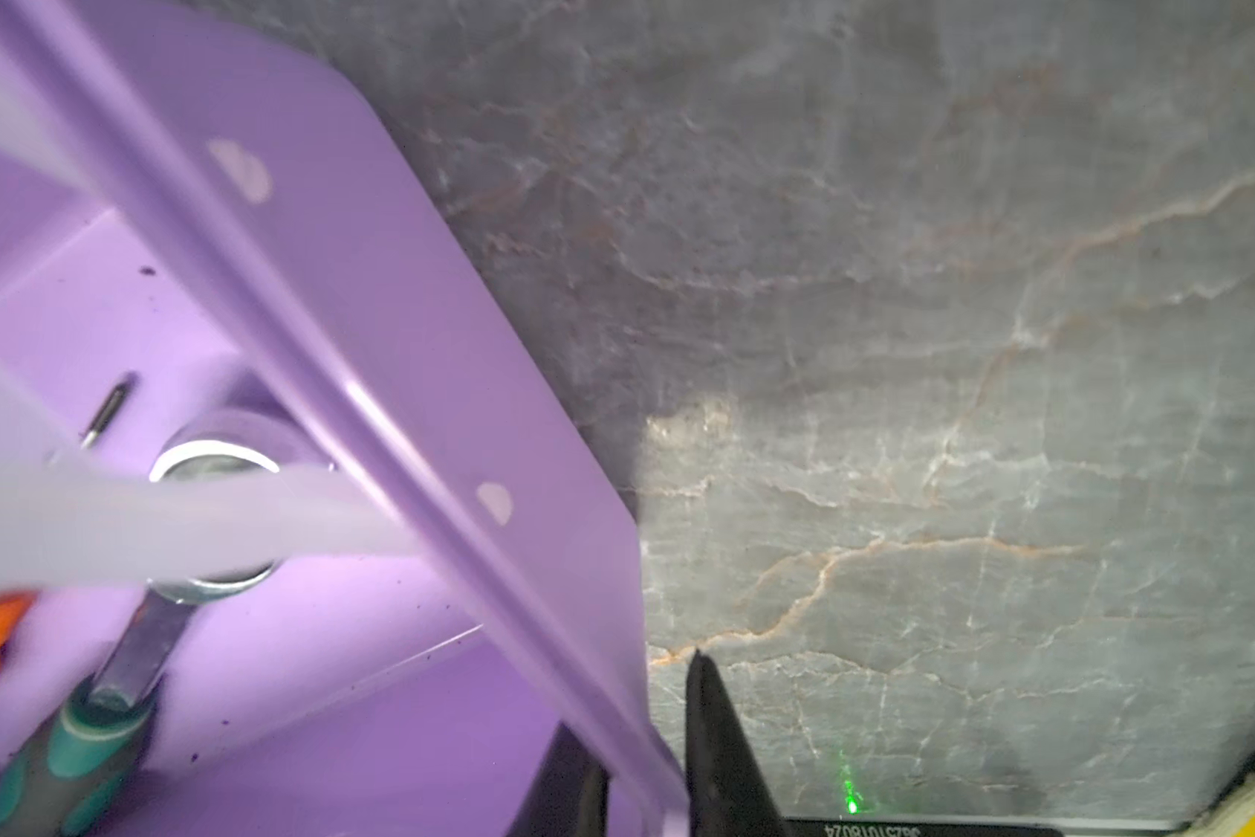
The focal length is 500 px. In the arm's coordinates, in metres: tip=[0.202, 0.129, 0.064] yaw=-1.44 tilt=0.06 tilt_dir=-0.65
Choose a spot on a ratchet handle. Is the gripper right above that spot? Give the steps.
Ratchet handle: at (59, 783)
Where the gripper would land: (641, 695)
Offset right in the image ≈ -0.184 m
Offset up in the image ≈ -0.084 m
Image right, in the arm's axes = (cos(yaw), sin(yaw)) = (cos(-1.44), sin(-1.44)) = (0.130, -0.991)
Image up, in the arm's axes = (-sin(yaw), cos(yaw)) = (0.991, 0.130)
Move = offset right × image right + offset up × image up = -0.184 × (0.130, -0.991) + (-0.084) × (0.991, 0.130) = (-0.107, 0.171) m
Target = tip + move = (0.202, 0.129) + (-0.107, 0.171) = (0.095, 0.300) m
Length of the move = √((-0.107)² + 0.171²) = 0.202 m
Lined up (within 0.02 m)? 0.202 ≥ 0.02, so no
